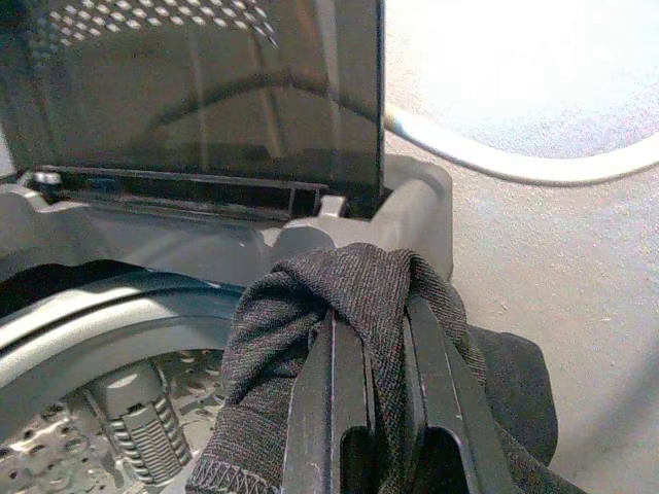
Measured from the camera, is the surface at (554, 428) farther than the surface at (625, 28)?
no

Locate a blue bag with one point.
no blue bag in this image

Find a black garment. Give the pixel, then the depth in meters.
(355, 283), 0.089 m

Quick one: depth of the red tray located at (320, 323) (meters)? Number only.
red tray not found

